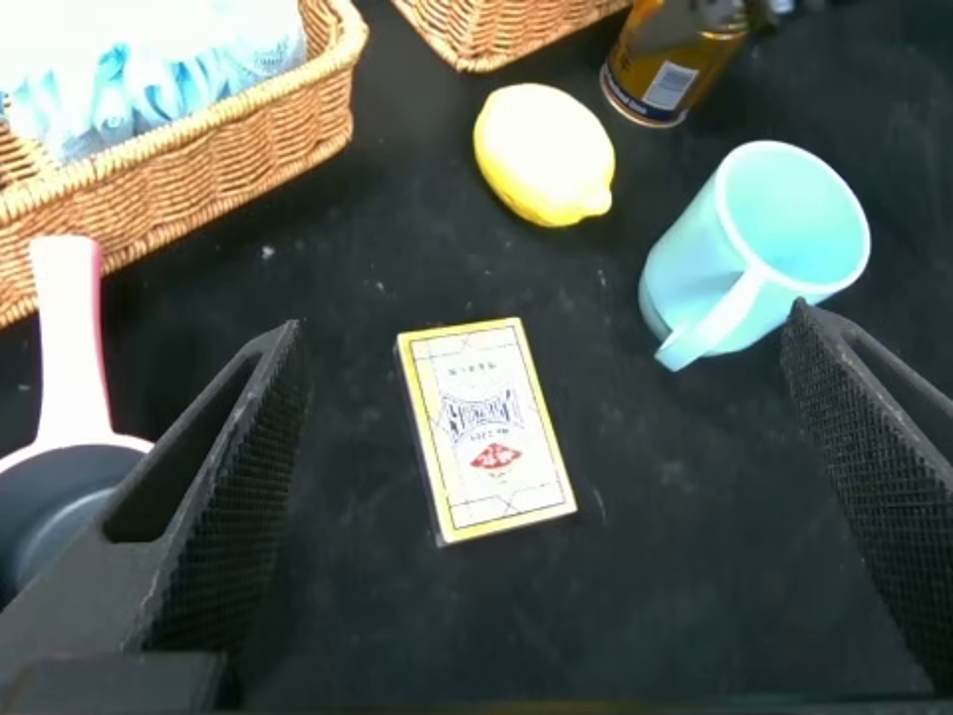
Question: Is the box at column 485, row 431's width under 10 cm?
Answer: yep

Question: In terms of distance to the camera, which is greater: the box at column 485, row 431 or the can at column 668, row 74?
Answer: the can

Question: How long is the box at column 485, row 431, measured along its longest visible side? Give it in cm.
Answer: 9.7 cm

